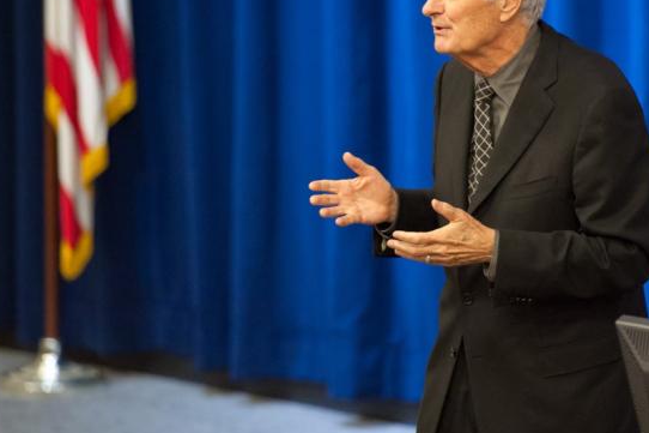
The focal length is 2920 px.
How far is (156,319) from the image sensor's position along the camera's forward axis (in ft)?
38.5

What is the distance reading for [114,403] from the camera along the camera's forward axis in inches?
433

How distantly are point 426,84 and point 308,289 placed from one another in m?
1.24

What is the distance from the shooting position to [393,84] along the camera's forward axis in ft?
33.4

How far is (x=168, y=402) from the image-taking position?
433 inches

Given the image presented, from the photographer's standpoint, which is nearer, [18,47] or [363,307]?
[363,307]

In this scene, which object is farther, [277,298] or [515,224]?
[277,298]

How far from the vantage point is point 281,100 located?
35.5 ft

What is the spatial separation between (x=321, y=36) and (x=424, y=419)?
511 centimetres

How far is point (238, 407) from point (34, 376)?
3.59ft

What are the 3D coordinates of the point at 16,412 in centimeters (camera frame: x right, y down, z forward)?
(-114, 72, 1084)

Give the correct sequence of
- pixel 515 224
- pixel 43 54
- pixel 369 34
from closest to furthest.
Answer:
pixel 515 224, pixel 369 34, pixel 43 54

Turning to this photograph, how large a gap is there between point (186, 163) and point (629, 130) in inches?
246

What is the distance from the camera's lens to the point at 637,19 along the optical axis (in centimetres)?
890

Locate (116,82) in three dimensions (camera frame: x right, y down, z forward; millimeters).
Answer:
(-804, -519, 11319)

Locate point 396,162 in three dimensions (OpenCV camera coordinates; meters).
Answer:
(0.25, -0.19, 10.16)

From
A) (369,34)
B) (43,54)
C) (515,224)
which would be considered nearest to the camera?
(515,224)

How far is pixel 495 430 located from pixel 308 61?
5.36 m

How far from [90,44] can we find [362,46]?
1435 mm

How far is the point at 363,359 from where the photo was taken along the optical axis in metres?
10.3

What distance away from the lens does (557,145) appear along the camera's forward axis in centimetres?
524

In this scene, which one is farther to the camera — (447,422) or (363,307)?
(363,307)

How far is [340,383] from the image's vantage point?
34.1ft
